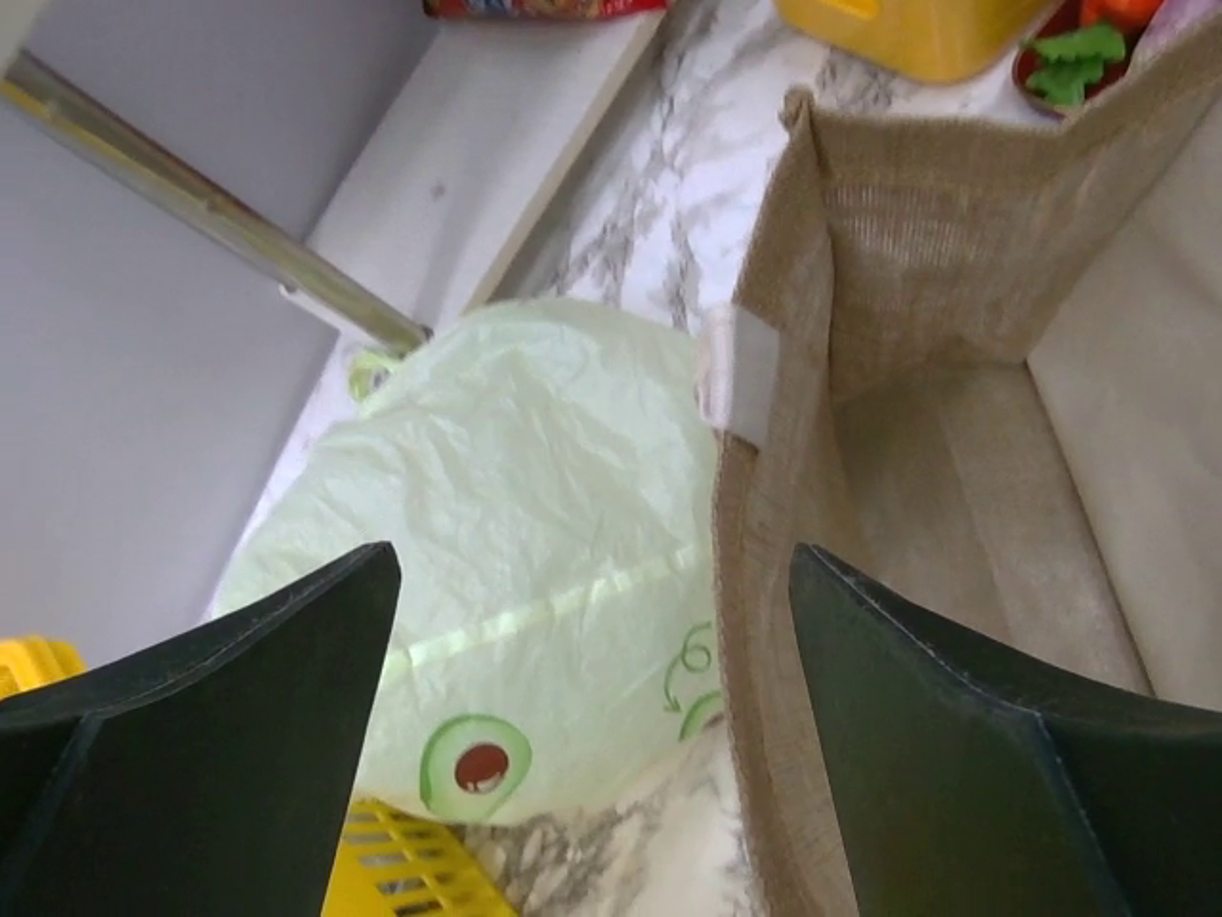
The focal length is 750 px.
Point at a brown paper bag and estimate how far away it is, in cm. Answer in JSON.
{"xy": [990, 297], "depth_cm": 29.6}
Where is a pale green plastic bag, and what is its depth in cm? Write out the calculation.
Position in the image: (531, 459)
Opposite edges: (386, 382), (664, 754)
Span in pixels = √((664 - 386)² + (754 - 382)²) = 464 px
Physical span ≈ 22.5 cm
Depth = focal length × physical span / span in pixels = 750 × 22.5 / 464 = 36.4 cm
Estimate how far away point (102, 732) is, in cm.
6.6
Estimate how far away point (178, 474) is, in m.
0.597
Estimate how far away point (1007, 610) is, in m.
0.384
